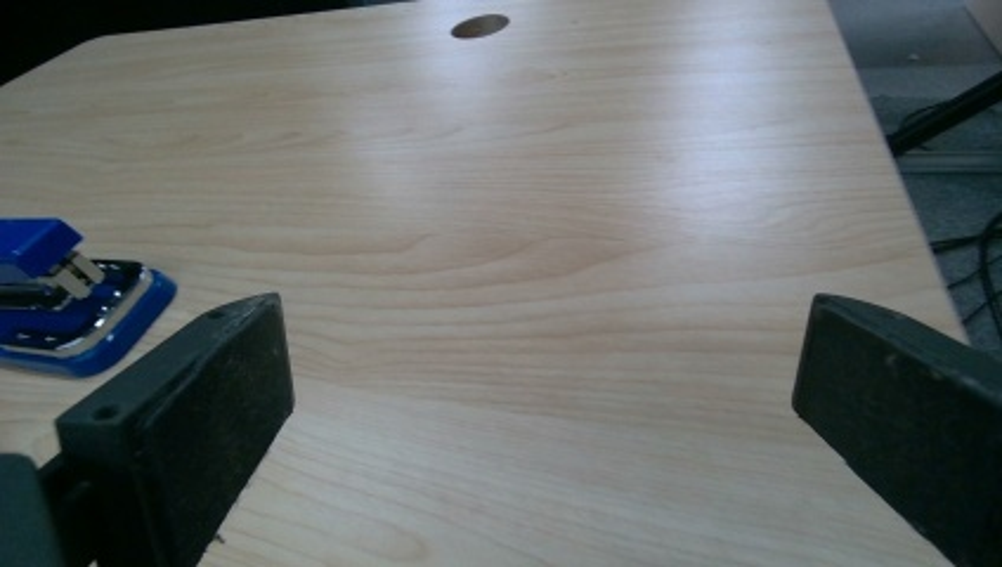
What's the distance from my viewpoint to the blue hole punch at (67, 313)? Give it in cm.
The camera is 22.2 centimeters from the blue hole punch at (67, 313).
